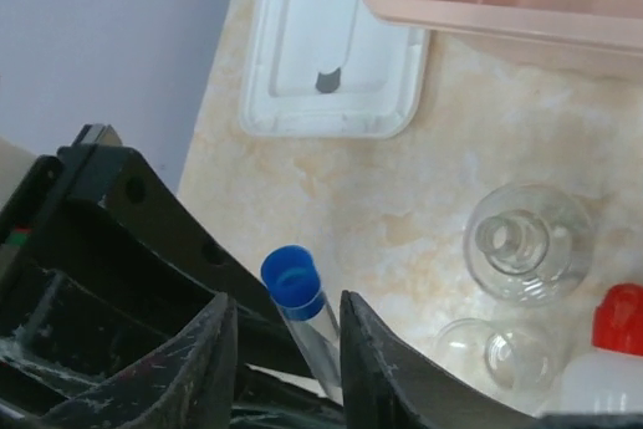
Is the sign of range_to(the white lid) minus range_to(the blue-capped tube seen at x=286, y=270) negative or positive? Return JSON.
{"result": "positive"}
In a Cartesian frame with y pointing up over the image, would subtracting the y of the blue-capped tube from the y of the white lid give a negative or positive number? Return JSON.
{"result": "positive"}
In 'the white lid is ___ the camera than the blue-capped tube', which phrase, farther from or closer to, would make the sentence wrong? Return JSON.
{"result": "closer to"}
